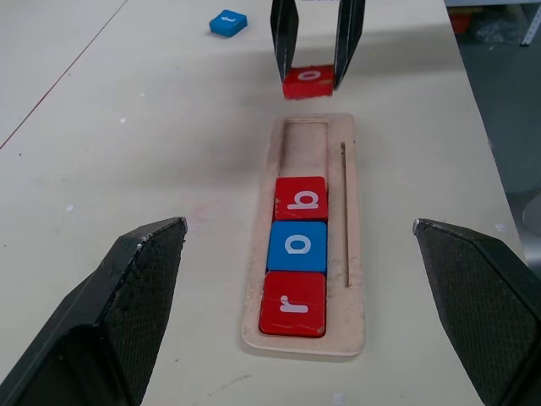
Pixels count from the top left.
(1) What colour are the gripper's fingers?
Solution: Black.
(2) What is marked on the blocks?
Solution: The blocks have white lowercase letters on them.
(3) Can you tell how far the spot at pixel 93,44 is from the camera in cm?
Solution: 35.5 cm.
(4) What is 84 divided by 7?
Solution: 84 divided by 7 is 12.
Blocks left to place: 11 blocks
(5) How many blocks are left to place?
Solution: There are 11 blocks left to place.
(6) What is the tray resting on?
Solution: The tray is resting on a pale, off-white tabletop.
